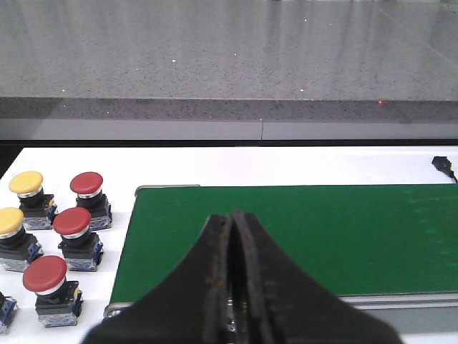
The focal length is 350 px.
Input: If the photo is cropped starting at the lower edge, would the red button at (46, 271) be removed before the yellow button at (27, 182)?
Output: yes
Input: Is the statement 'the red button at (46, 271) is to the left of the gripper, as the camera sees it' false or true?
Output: true
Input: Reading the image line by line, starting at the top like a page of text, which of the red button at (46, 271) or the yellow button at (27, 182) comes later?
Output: the red button
